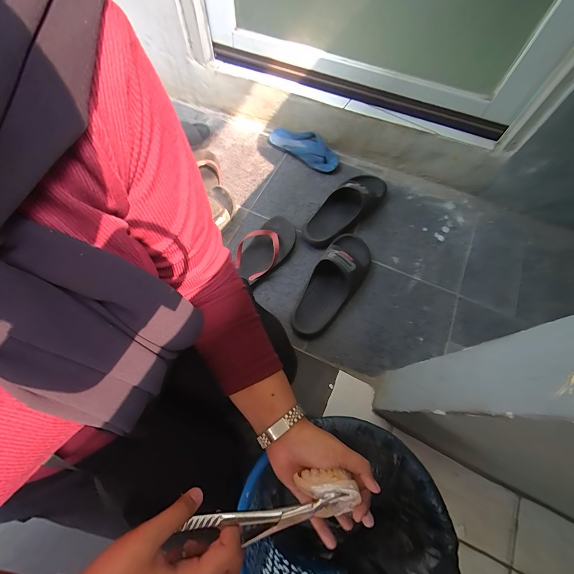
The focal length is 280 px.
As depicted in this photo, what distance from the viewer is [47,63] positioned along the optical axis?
0.119 m

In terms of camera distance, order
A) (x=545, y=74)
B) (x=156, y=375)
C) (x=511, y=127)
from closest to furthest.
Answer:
(x=156, y=375), (x=545, y=74), (x=511, y=127)

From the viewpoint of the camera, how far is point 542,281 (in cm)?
71.3

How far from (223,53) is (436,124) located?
629 millimetres

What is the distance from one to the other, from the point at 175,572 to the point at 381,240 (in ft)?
2.388

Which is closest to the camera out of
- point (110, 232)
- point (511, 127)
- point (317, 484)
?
point (110, 232)

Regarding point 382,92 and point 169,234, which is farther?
point 382,92

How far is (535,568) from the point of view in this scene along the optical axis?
1.654 feet

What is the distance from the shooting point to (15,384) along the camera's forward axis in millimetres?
149

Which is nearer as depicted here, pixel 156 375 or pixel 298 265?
pixel 156 375

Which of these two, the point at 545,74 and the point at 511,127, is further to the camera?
the point at 511,127

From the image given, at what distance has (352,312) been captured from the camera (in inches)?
26.51

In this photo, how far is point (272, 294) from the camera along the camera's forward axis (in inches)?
27.57

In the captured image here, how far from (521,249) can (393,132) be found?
0.470 metres

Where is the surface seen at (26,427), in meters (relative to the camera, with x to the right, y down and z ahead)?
(-0.162, 0.088, 0.178)

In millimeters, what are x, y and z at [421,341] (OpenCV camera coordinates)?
(312, 126, 658)

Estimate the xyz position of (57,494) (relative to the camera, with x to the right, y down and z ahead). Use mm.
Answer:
(-268, 243, 335)

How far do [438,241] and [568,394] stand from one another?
0.636 metres

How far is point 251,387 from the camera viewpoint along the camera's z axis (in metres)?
0.323

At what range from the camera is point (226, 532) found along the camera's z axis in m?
0.247

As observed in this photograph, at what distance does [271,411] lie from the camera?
0.314 meters

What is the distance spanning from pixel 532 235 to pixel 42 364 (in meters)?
1.044

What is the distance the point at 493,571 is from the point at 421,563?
1.085 ft
